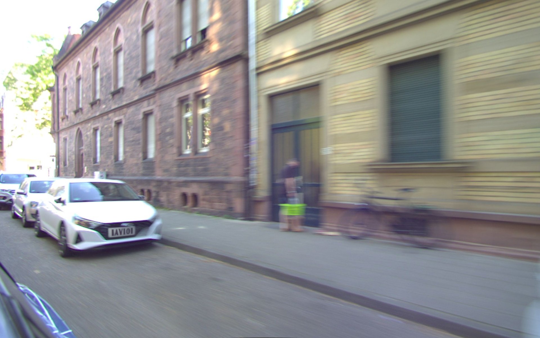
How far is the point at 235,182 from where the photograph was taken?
7951mm

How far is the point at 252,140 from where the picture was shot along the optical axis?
7.87 meters

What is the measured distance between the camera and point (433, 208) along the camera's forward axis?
4.58m

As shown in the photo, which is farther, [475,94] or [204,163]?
[204,163]

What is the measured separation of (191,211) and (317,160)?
15.9 feet

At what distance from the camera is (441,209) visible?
4652 millimetres

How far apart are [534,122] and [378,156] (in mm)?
2321

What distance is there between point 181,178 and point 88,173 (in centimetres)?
1090

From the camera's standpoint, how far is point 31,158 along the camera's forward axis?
113ft

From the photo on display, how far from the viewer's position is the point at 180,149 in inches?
404

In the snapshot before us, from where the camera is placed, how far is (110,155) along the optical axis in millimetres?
14969

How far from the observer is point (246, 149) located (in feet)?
26.1

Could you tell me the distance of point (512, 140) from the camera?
4309 millimetres

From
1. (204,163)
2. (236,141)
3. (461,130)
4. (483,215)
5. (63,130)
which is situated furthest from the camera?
(63,130)

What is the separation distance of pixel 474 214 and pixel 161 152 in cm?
999

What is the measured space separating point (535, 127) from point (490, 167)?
0.77 meters

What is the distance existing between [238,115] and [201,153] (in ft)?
7.41

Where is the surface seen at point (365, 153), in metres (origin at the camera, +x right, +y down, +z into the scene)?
(2.07, -0.30, 5.84)

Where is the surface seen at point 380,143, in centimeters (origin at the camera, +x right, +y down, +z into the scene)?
(230, -49, 564)

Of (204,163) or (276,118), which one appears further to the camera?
(204,163)

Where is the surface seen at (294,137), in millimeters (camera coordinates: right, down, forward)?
(902, -937, 8945)

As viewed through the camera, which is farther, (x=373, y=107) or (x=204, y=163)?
(x=204, y=163)

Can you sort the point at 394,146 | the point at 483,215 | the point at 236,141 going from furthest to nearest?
the point at 236,141 > the point at 394,146 > the point at 483,215
